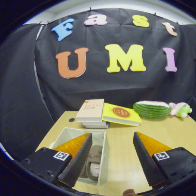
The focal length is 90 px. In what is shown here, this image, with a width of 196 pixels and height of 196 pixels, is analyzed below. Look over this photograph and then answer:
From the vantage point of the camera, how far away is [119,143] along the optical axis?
419 millimetres

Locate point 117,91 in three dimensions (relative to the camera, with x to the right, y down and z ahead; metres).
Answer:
(0.184, -0.070, 0.822)

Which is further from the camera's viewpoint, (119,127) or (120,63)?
(120,63)

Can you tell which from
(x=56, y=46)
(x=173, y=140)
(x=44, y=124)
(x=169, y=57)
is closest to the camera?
(x=173, y=140)

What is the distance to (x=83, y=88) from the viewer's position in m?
0.860

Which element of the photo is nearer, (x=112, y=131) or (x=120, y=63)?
(x=112, y=131)

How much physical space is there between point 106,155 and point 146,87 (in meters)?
0.759

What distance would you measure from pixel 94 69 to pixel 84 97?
0.322m

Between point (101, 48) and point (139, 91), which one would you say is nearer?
point (101, 48)

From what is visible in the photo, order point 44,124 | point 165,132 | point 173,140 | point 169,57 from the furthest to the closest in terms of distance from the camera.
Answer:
point 44,124 > point 169,57 > point 165,132 > point 173,140

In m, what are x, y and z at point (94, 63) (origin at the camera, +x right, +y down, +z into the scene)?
(-0.039, -0.364, 0.771)

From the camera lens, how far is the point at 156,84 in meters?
0.737

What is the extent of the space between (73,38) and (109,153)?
1126 millimetres

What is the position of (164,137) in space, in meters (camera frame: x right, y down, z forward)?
(0.384, 0.273, 0.366)

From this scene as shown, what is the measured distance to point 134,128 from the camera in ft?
1.727

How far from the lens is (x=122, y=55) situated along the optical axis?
71.1 centimetres

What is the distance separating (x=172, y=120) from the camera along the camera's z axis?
503 mm

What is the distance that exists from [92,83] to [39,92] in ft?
2.071

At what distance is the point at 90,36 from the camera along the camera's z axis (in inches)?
26.67

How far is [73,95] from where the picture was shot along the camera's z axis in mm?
896

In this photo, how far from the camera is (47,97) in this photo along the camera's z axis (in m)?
0.951

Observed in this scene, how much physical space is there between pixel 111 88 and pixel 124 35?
0.634 m

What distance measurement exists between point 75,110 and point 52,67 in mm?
606
